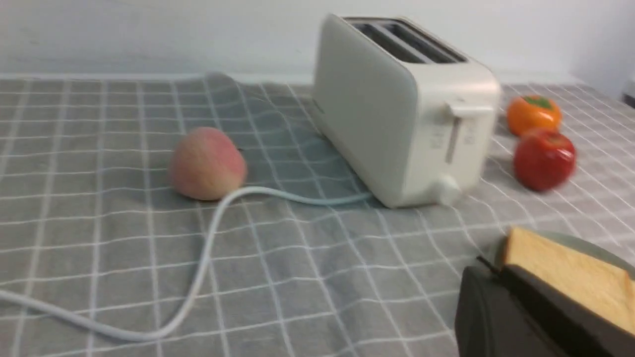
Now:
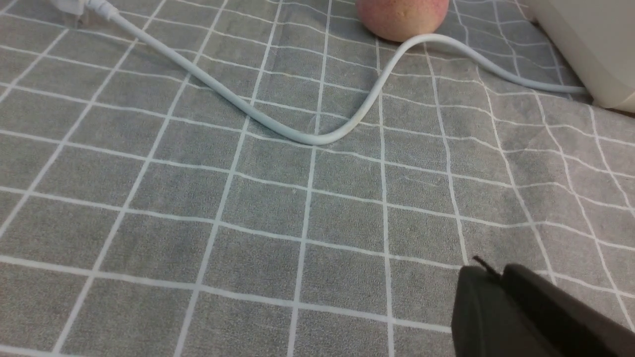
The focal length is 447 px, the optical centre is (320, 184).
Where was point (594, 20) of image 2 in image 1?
[363, 142]
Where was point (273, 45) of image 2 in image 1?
[100, 243]
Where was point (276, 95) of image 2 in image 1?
[113, 297]
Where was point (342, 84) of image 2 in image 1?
[172, 261]
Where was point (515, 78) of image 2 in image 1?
[319, 201]
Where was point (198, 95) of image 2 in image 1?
[37, 326]
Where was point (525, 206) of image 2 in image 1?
[345, 329]
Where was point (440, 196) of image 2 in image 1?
[276, 347]
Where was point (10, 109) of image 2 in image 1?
out of view
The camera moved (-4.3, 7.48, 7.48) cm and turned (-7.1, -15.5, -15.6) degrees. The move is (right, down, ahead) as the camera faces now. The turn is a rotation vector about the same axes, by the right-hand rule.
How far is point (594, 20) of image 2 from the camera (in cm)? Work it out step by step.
In image 1: (363, 142)
Lens distortion: small
Without the rotation = (363, 142) rotated by (7.1, 15.5, 15.6) degrees = (511, 112)
Parallax in y = 112 − 20 = 92 px
Pixels from centre = 112 − 184 = -72 px
Depth = (focal length × move down − pixels from centre × move ahead) / parallax = (447 × 7.48 − (-72) × 7.48) / 92 = (3343.56 − (-538.56)) / 92 = 3882.12 / 92 = 42.2 cm
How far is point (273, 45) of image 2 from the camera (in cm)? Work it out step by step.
In image 1: (100, 243)
Lens distortion: small
Without the rotation = (100, 243) rotated by (7.1, 15.5, 15.6) degrees = (235, 145)
Parallax in y = 145 − 45 = 100 px
Pixels from centre = 145 − 184 = -39 px
Depth = (focal length × move down − pixels from centre × move ahead) / parallax = (447 × 7.48 − (-39) × 7.48) / 100 = (3343.56 − (-291.72)) / 100 = 3635.28 / 100 = 36.4 cm
